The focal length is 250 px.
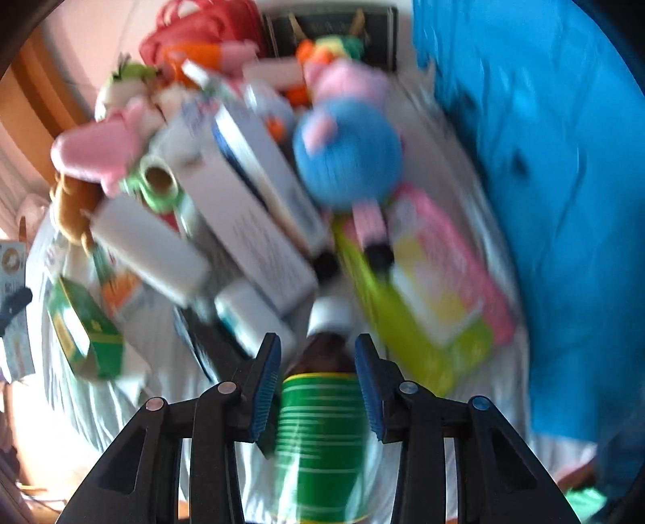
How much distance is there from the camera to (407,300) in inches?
6.67

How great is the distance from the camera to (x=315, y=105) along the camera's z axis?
21.6 centimetres

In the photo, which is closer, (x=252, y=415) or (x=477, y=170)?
(x=252, y=415)

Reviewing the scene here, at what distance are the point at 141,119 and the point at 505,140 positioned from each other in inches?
13.30

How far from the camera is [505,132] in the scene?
11.6cm

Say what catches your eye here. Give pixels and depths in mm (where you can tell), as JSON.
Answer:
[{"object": "green label", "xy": [319, 427]}, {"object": "blue plush", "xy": [347, 157], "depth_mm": 150}, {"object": "blue plastic crate", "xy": [544, 181]}]

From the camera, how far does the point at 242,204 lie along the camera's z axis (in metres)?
0.178

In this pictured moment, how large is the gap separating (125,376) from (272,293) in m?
0.194

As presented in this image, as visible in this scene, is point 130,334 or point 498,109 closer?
point 498,109

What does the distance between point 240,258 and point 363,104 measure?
15.4cm

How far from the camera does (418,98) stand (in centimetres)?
31.6

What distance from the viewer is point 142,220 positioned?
14.4cm

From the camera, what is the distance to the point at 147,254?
148mm

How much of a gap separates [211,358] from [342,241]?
137 mm

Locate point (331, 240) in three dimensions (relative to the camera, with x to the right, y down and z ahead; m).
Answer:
(0.011, -0.028, 0.203)

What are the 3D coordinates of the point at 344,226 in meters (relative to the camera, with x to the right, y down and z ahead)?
(0.022, -0.040, 0.201)

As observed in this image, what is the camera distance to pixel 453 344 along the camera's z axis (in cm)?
15.8

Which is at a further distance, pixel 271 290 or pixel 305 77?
pixel 305 77
